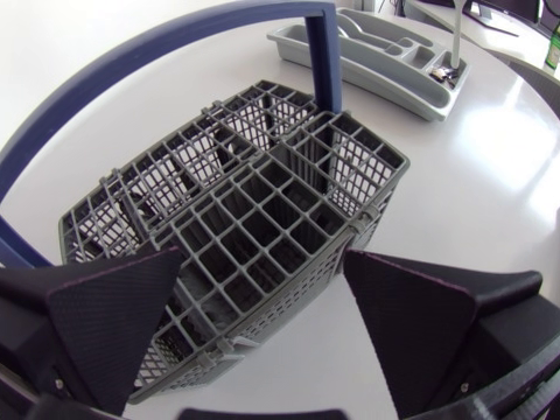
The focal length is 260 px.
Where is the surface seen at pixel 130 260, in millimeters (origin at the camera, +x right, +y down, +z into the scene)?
(-44, 16, 69)

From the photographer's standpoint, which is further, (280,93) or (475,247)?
(475,247)

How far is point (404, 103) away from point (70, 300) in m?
0.43

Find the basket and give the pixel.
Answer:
[373, 175]

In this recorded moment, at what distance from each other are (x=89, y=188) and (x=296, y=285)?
1.204ft

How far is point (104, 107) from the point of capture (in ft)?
1.50

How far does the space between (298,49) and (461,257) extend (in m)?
0.42

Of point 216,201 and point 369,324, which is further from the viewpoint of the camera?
point 216,201

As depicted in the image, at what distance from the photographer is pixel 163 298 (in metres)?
0.09

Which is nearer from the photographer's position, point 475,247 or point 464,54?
point 475,247

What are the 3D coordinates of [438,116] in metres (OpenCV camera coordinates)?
(0.228, -0.128, 0.312)

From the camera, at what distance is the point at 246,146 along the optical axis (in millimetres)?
172

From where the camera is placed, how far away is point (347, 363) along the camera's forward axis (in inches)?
7.76

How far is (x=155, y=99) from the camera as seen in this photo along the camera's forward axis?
440 mm

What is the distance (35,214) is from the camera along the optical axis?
0.31m

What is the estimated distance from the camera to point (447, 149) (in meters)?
0.32

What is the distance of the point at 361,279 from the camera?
0.315ft

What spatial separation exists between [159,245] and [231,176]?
6.0 centimetres
